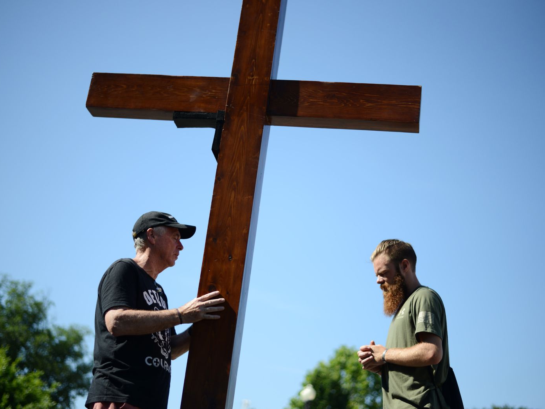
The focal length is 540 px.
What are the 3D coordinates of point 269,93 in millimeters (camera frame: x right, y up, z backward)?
(-17, 678, -3309)

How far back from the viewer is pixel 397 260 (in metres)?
3.21

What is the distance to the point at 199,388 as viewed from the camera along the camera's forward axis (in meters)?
2.70

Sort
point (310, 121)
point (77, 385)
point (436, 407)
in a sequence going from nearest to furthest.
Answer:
point (436, 407) → point (310, 121) → point (77, 385)

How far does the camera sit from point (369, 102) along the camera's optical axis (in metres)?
3.25

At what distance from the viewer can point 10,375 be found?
1825 cm

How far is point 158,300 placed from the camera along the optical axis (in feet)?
10.5

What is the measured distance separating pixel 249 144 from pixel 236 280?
0.78 m

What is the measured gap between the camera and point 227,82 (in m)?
3.35

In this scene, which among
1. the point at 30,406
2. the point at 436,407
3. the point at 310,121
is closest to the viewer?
the point at 436,407

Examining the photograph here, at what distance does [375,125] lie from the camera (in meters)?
3.27

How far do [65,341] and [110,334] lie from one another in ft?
121

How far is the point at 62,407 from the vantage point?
111 feet

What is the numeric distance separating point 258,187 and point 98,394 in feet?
4.50

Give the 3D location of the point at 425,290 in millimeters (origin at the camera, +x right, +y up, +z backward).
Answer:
(851, -481, -2995)

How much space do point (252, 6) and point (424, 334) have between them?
89.5 inches

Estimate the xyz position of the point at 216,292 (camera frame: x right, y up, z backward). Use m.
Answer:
(-0.29, -0.46, -2.81)

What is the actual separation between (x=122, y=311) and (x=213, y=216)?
0.69 meters

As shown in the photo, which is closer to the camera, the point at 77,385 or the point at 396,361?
the point at 396,361

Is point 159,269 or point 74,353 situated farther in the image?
point 74,353

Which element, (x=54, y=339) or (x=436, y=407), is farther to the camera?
(x=54, y=339)

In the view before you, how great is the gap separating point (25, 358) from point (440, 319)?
120 ft

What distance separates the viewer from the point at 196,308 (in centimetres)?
275
